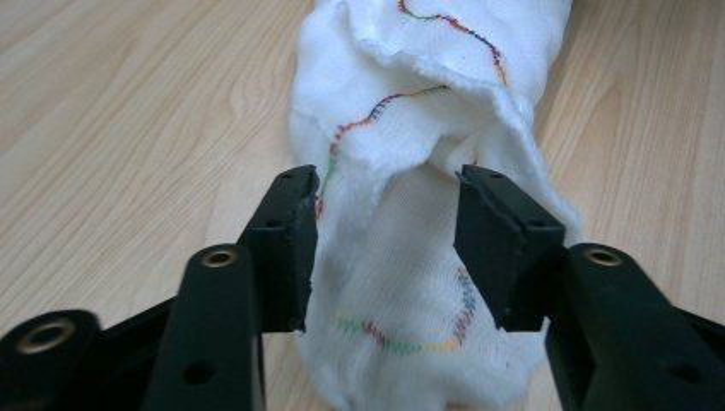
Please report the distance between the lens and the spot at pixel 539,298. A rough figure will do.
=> 8 cm
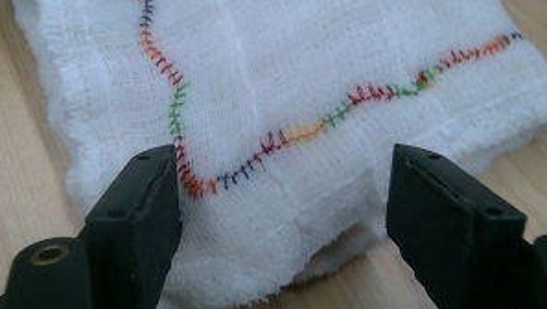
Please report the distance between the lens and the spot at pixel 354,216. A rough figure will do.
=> 10 cm
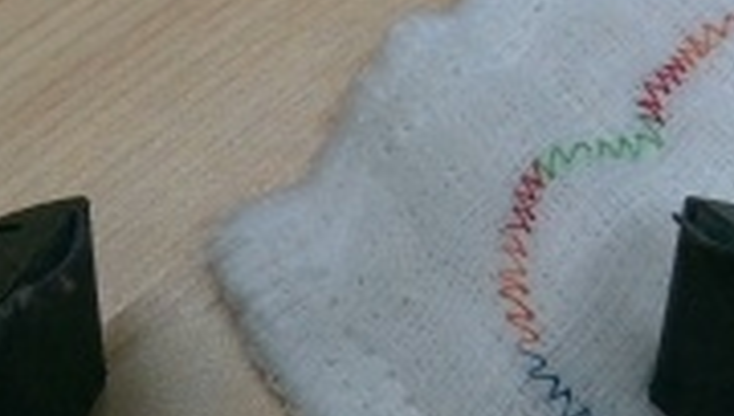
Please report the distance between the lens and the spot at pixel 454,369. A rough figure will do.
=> 10 cm
